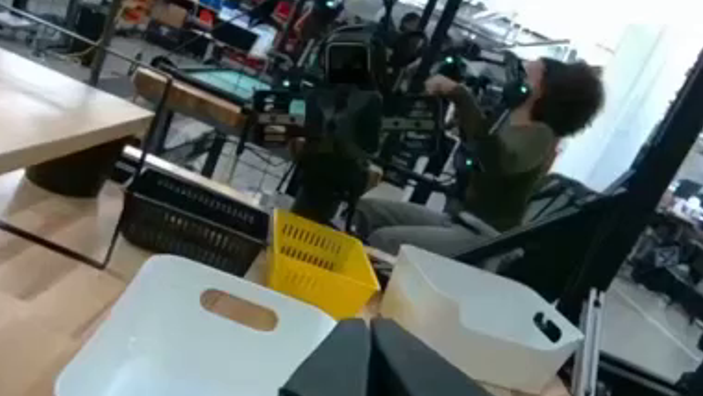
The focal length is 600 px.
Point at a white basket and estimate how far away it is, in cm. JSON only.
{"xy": [426, 304], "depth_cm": 61.3}
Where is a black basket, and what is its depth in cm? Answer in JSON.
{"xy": [184, 221], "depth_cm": 60.1}
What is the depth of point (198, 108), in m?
1.863
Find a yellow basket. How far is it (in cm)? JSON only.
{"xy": [341, 282], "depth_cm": 61.2}
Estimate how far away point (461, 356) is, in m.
0.627
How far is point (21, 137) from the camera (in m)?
0.317
